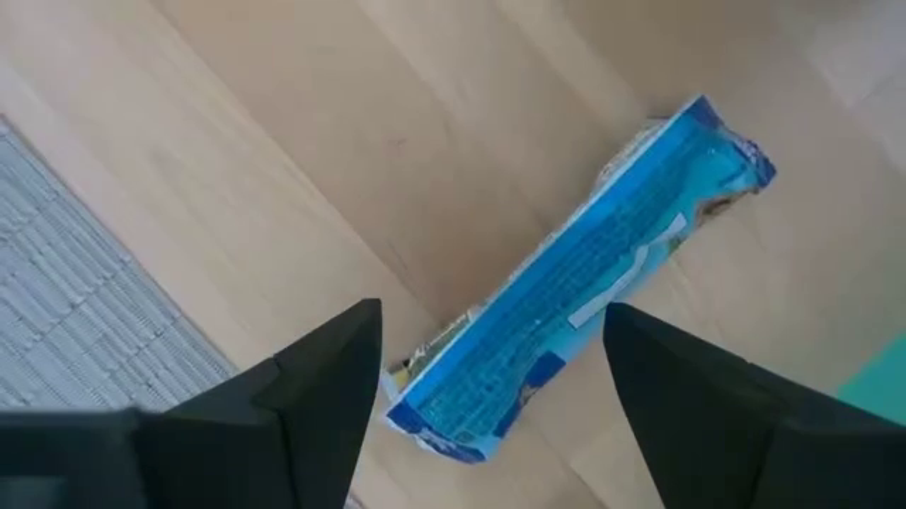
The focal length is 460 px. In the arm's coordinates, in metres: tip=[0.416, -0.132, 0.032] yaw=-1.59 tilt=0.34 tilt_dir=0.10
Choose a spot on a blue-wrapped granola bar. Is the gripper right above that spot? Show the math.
Blue-wrapped granola bar: at (581, 283)
Spot straight below the gripper: (494, 328)
Offset right in the picture ~ 0.021 m
Offset up in the picture ~ 0.011 m
Picture right, in the arm's axes = (cos(yaw), sin(yaw)) = (cos(-1.59), sin(-1.59)) = (-0.019, -1.000)
Picture up, in the arm's axes = (-sin(yaw), cos(yaw)) = (1.000, -0.019)
Move = offset right * picture right + offset up * picture up = 0.021 * (-0.019, -1.000) + 0.011 * (1.000, -0.019) = (0.011, -0.021) m
New position = tip + move = (0.416, -0.132) + (0.011, -0.021) = (0.427, -0.153) m
Length of the move = sqrt(0.011**2 + (-0.021)**2) = 0.024 m
Lined up (within 0.02 m)? 0.024 >= 0.02, so no
